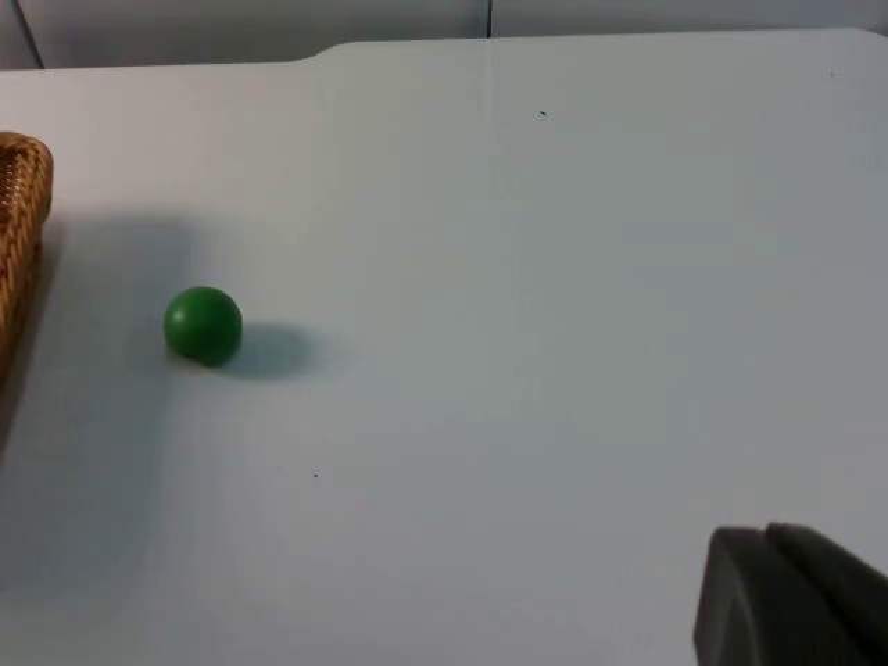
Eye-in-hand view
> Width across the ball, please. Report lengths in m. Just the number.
0.041
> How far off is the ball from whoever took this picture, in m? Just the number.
0.462
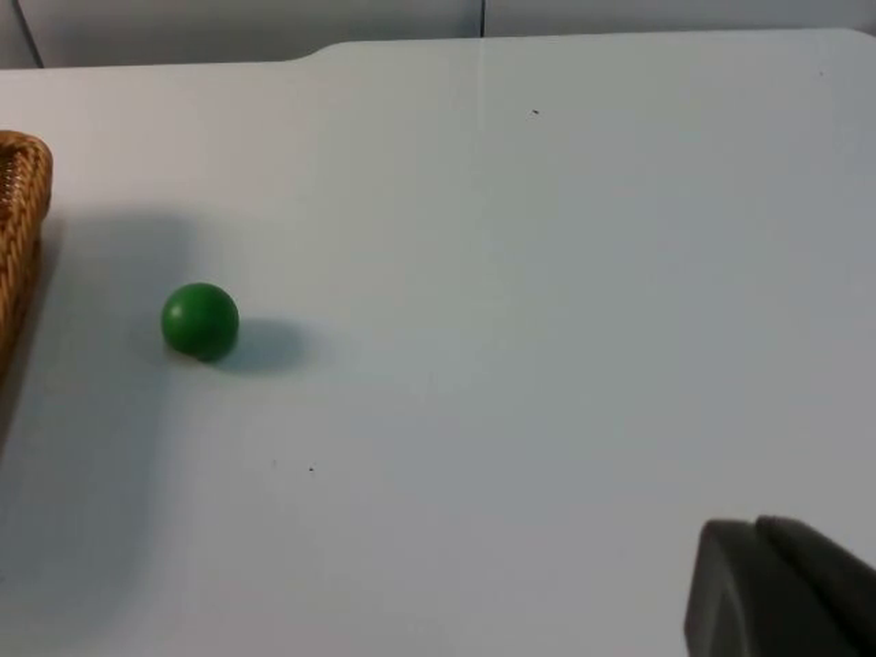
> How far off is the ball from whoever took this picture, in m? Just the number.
0.462
